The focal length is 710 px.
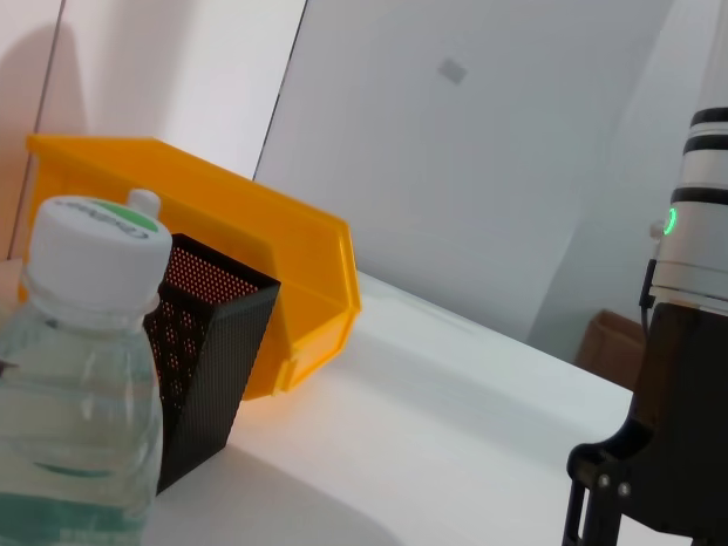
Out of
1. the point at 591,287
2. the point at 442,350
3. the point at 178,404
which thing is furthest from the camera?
the point at 591,287

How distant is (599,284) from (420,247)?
2081mm

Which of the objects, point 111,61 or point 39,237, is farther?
point 111,61

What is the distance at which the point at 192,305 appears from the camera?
12.95 inches

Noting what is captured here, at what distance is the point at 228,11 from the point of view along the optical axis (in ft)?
2.341

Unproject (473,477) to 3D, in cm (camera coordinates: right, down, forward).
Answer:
(7.5, 14.2, 49.6)

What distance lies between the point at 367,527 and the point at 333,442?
3.29 inches

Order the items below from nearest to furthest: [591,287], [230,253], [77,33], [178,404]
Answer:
[178,404]
[230,253]
[77,33]
[591,287]

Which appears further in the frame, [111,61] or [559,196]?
[559,196]

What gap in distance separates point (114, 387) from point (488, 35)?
2.460 feet

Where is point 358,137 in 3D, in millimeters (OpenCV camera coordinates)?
(-7, -169, 893)

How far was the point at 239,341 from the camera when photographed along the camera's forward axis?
368mm

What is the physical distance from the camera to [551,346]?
287.8 centimetres

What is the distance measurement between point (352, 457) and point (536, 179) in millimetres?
494

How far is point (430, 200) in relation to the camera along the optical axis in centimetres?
88.3

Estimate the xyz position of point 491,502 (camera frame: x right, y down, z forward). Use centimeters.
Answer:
(8.4, 15.1, 47.3)

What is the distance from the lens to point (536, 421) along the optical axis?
0.631 metres

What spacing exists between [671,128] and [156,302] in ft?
8.989

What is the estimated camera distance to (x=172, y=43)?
64.8 centimetres

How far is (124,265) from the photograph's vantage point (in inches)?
6.36

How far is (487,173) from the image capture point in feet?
2.819

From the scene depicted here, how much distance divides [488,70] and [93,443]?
75.1 centimetres

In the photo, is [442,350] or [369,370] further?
[442,350]
